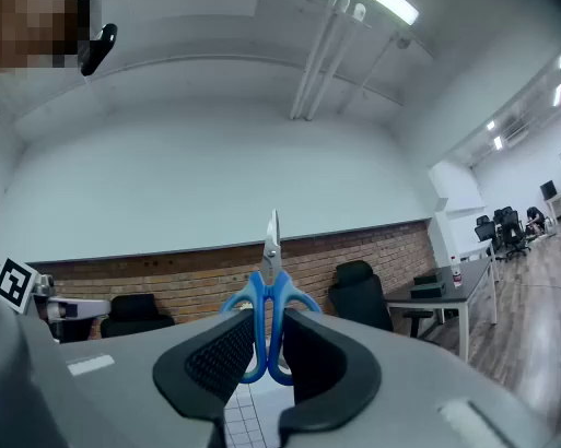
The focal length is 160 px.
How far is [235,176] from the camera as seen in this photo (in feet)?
4.12

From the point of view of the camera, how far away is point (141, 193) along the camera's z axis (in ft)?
3.24

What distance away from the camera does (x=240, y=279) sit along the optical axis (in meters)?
1.12

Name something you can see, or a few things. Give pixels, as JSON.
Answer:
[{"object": "scissors", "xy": [269, 282]}]

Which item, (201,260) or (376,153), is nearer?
(201,260)

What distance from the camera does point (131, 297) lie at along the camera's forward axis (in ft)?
2.53

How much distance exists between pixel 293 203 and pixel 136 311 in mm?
1357

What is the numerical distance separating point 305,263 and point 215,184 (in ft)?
3.09

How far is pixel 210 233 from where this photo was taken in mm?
1042

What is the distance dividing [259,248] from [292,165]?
0.80 metres

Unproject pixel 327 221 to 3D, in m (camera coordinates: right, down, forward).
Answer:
(0.387, -0.023, 1.340)

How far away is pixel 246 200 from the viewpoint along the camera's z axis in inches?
47.51

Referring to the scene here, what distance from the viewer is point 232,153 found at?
1.33 m

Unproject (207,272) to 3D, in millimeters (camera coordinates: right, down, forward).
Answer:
(-516, 345, 1071)

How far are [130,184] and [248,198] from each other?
96.4cm

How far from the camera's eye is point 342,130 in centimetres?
194.7

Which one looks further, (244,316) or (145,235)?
(145,235)

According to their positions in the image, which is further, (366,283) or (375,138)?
(375,138)
